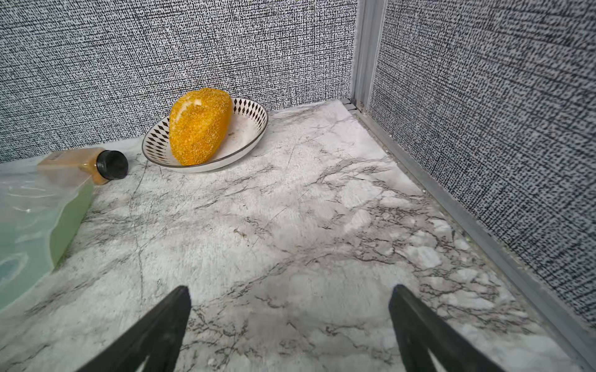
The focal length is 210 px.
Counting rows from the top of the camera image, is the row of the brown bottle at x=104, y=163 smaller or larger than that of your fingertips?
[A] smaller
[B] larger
[A]
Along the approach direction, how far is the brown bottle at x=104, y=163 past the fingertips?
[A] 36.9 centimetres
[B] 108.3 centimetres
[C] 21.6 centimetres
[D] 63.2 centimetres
[C]
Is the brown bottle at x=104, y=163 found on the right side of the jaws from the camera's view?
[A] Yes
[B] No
[B]
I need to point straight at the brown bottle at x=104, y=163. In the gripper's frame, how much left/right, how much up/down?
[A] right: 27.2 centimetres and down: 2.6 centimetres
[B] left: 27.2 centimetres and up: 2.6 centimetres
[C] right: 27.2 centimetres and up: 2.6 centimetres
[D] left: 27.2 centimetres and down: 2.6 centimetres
[D]
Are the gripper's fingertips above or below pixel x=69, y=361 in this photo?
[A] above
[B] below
[A]
